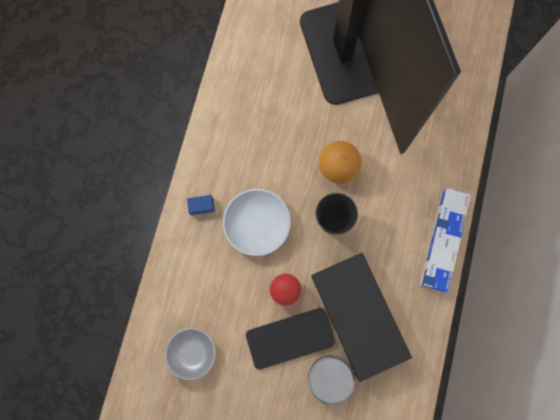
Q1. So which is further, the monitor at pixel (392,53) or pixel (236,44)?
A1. Farther: pixel (236,44)

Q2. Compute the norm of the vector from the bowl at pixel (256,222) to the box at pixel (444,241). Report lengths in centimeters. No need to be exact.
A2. About 36 cm apart.

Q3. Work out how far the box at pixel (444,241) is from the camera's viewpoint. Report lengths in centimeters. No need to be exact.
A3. Roughly 102 cm.

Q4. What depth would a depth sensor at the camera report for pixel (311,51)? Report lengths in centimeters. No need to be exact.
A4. 113 cm.

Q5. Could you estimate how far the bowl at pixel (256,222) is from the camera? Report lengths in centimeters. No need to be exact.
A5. That's 107 cm.

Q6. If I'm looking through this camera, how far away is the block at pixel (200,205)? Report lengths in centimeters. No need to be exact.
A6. Around 105 cm.

